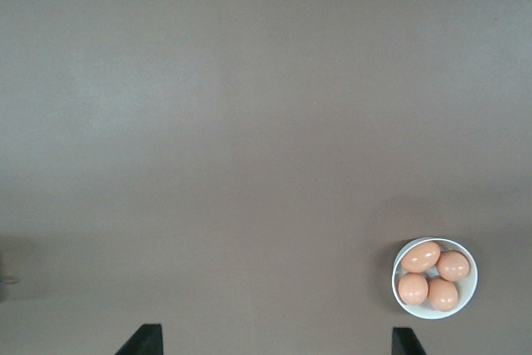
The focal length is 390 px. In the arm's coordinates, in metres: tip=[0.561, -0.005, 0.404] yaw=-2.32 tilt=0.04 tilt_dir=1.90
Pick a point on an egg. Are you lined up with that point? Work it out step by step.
Egg: pixel (421, 257)
Spot straight below the gripper: (302, 190)
Offset right in the picture ≈ 0.165 m
Offset up in the picture ≈ -0.089 m
Picture right, in the arm's axes = (cos(yaw), sin(yaw)) = (cos(-2.32), sin(-2.32)) = (-0.681, -0.732)
Picture up, in the arm's axes = (-sin(yaw), cos(yaw)) = (0.732, -0.681)
Move = offset right · picture right + offset up · picture up = 0.165 · (-0.681, -0.732) + (-0.089) · (0.732, -0.681) = (-0.178, -0.060) m
New position = tip + move = (0.561, -0.005) + (-0.178, -0.060) = (0.383, -0.065) m
Length of the move = √((-0.178)² + (-0.060)²) = 0.188 m
Lined up (within 0.02 m)? 0.188 ≥ 0.02, so no
